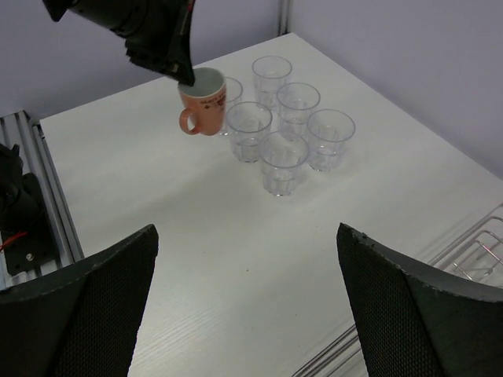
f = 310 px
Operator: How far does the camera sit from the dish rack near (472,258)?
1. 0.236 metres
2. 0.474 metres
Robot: 2. 0.474 metres
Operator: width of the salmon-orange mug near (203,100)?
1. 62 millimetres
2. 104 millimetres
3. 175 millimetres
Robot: 1. 62 millimetres
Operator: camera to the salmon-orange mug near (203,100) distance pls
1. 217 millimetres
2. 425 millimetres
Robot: 2. 425 millimetres
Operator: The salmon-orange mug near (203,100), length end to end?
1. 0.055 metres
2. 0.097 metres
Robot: 2. 0.097 metres
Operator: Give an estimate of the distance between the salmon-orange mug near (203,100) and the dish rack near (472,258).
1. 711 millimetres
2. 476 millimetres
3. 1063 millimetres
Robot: 2. 476 millimetres
